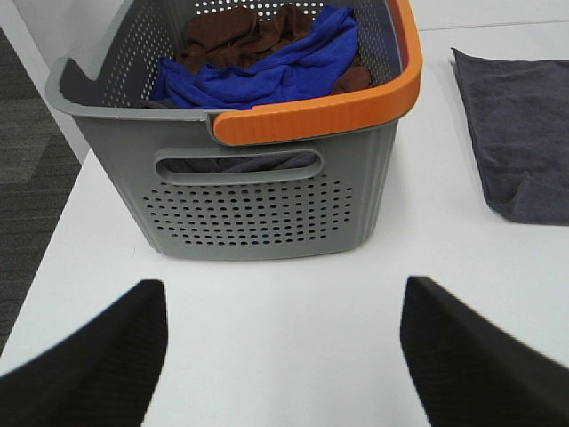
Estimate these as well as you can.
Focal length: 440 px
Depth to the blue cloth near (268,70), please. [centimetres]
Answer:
I'd estimate 54.9 cm.
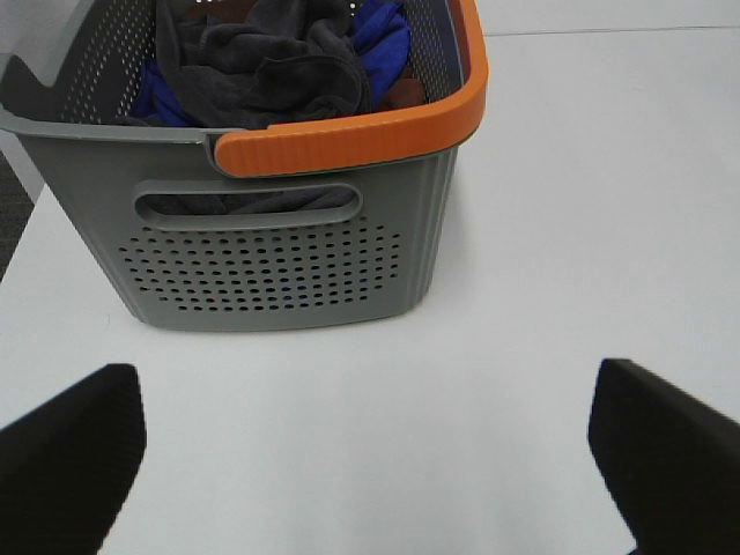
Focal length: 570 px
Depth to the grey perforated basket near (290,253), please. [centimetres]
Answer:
I'd estimate 34.5 cm.
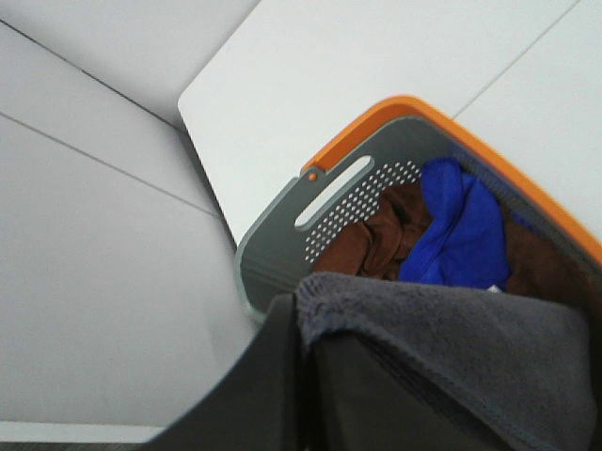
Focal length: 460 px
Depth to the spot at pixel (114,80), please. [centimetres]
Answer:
I'd estimate 100.3 cm.
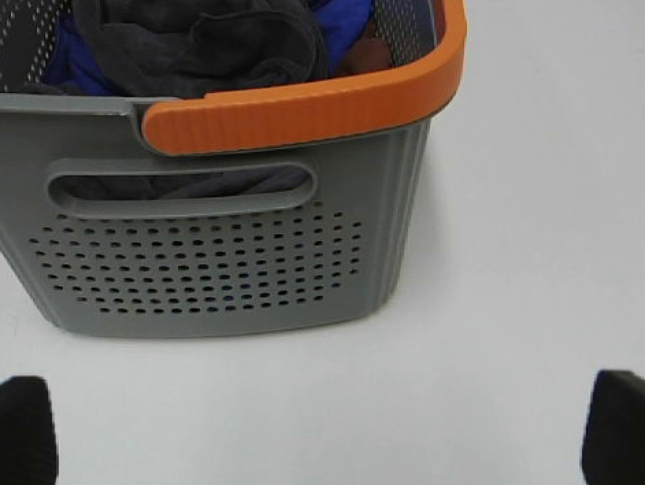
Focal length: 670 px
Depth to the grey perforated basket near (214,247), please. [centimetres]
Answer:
I'd estimate 34.4 cm.
